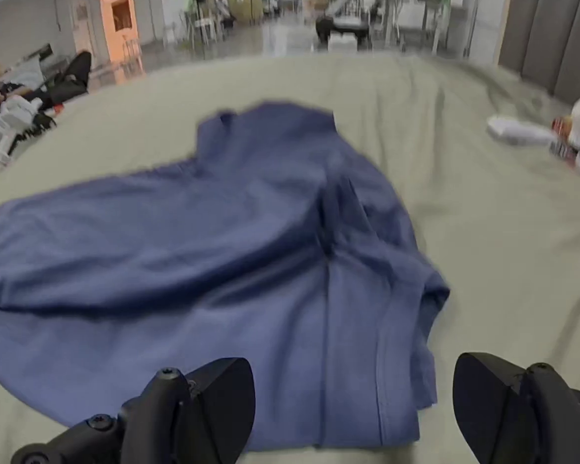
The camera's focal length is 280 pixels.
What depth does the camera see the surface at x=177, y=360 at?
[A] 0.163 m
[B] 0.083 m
A
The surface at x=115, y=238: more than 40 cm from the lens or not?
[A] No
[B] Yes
A
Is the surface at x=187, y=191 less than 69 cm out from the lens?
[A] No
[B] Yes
B
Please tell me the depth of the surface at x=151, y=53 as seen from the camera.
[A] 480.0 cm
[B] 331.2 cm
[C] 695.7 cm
A
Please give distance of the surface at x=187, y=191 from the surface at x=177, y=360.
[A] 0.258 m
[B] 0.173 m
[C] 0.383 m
B
